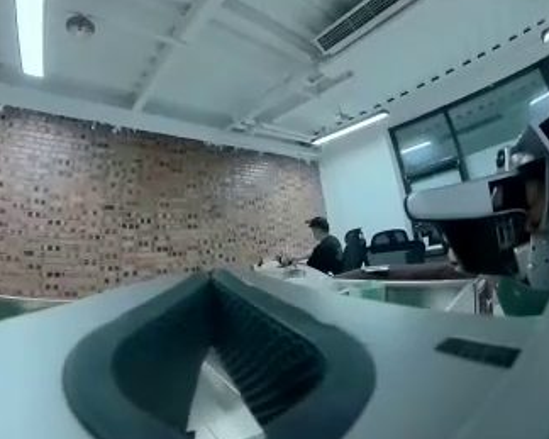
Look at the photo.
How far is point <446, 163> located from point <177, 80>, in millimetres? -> 4553 mm
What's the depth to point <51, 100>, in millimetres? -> 2133 mm
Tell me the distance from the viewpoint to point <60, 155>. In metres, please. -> 2.277 m
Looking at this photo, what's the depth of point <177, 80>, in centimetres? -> 269.1 cm
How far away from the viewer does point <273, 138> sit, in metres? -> 4.669 m
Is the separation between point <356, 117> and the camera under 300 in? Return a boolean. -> true
